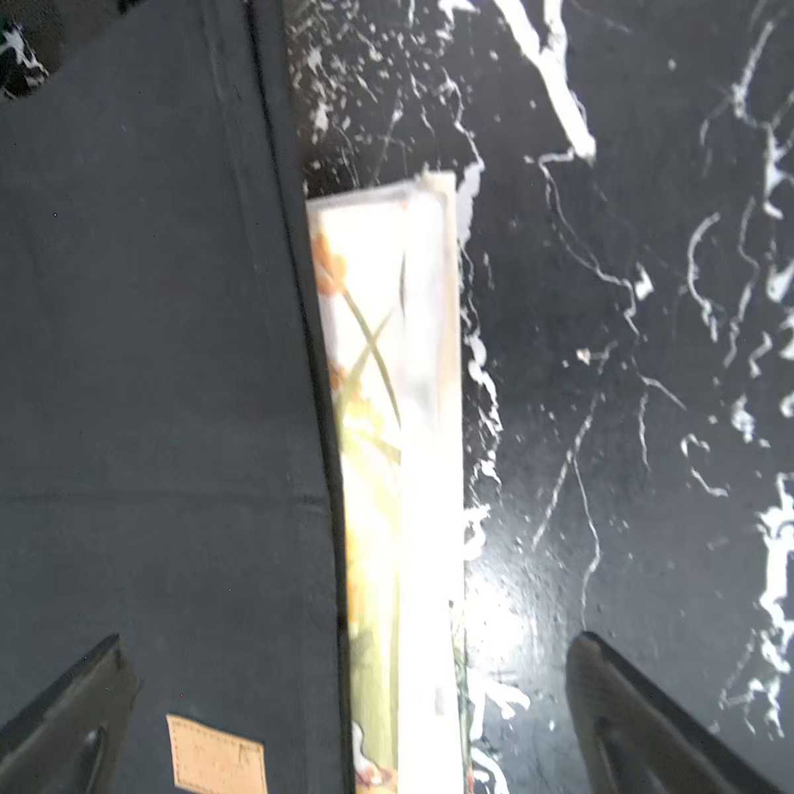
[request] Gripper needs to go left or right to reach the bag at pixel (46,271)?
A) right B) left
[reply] B) left
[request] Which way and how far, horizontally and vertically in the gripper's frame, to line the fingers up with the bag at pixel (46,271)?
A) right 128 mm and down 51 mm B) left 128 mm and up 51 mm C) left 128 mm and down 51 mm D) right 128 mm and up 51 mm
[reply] B) left 128 mm and up 51 mm
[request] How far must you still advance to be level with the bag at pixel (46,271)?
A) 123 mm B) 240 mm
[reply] A) 123 mm
